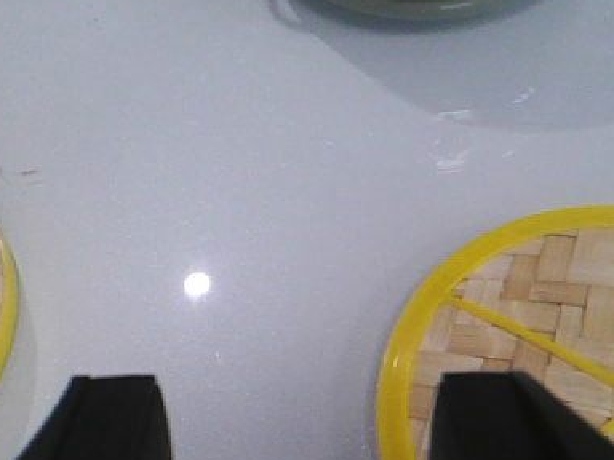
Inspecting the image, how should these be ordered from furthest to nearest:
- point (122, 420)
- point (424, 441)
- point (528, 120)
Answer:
point (528, 120), point (424, 441), point (122, 420)

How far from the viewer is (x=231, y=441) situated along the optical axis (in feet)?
1.240

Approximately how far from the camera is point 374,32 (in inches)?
20.41

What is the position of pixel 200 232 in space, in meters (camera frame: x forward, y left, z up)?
(0.445, 0.060, -0.001)

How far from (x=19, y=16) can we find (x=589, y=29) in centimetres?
38.9

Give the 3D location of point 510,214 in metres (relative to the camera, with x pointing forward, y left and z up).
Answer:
(0.433, -0.111, 0.008)

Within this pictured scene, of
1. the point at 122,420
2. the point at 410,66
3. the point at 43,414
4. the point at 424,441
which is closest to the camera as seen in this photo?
the point at 122,420

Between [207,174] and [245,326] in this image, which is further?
[207,174]

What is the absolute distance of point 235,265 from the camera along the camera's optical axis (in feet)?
1.414

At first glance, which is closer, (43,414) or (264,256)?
(43,414)

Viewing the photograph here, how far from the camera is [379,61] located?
0.504 m

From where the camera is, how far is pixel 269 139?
1.566 feet

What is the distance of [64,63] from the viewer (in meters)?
0.532

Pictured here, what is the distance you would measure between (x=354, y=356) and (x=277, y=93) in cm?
18.6

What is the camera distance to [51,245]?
450 mm

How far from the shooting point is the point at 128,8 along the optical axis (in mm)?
555

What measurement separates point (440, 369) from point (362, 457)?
55 mm

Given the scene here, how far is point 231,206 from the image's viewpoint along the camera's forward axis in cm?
45.3

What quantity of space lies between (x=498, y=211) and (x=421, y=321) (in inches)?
3.56

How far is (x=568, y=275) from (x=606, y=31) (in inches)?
7.81

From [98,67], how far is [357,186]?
0.203 meters

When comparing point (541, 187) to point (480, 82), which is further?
point (480, 82)

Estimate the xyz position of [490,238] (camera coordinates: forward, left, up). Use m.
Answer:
(0.404, -0.093, -0.004)
